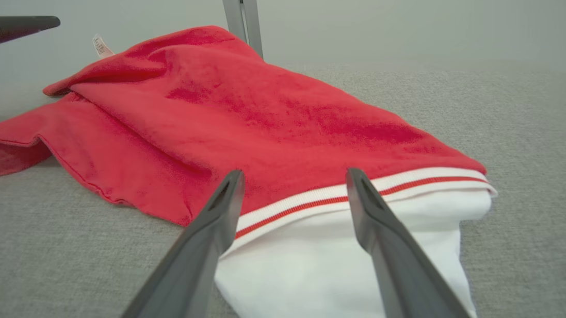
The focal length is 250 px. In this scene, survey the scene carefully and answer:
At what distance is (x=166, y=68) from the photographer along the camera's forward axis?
0.862ft

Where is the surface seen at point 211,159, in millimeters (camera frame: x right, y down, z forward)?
(-47, 0, 170)

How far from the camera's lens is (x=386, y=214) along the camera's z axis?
0.263 ft

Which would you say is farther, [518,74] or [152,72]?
[518,74]

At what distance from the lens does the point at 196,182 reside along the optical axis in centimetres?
17.7

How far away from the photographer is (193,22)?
60.8cm

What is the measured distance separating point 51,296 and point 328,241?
15.9cm

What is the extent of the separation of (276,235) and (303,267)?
22 mm

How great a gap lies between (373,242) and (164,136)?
166 mm

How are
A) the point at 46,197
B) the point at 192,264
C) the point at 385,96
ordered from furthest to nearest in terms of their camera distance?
the point at 385,96
the point at 46,197
the point at 192,264

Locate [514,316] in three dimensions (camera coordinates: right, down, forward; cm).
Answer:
(11.3, 7.7, 11.9)

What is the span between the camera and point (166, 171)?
191 millimetres

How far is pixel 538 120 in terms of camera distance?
0.227m

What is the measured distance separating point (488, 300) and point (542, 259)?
1.80 inches

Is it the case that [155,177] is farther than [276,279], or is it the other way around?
[155,177]

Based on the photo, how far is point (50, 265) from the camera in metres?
0.151

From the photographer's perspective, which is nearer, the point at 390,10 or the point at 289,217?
the point at 289,217

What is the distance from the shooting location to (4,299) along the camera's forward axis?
0.139 m

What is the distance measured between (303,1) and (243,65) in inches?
17.54

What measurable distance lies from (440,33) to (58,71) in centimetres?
103.3

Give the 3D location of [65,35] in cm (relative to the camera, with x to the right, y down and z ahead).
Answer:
(-57.3, -32.6, 65.0)

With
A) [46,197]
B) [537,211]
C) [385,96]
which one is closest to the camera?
[537,211]

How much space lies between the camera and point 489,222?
15.4 centimetres
